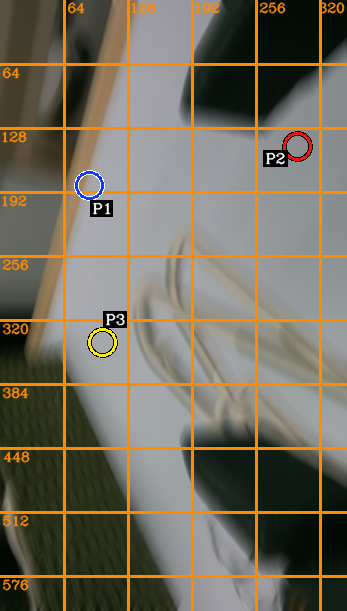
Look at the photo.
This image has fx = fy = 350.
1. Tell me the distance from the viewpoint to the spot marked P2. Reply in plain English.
It's roughly 23.2cm from the lens.
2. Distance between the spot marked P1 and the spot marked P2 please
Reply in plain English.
Estimated: 29.0cm.
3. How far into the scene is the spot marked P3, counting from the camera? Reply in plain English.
The depth is 44.5cm.
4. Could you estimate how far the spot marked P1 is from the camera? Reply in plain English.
I'd say 44.8cm.
